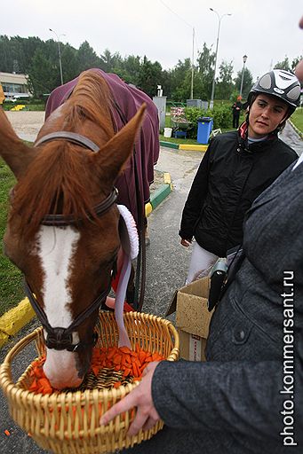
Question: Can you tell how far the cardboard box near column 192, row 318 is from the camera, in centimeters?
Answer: 180.5 cm.

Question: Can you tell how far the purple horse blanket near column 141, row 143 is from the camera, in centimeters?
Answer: 200.4 cm.

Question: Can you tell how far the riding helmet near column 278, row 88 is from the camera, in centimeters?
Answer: 178.5 cm.

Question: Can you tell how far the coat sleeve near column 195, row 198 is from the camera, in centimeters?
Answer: 224.5 cm.

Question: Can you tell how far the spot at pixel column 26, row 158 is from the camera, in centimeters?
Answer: 127.1 cm.

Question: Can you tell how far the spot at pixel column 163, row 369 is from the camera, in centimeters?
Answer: 105.4 cm.

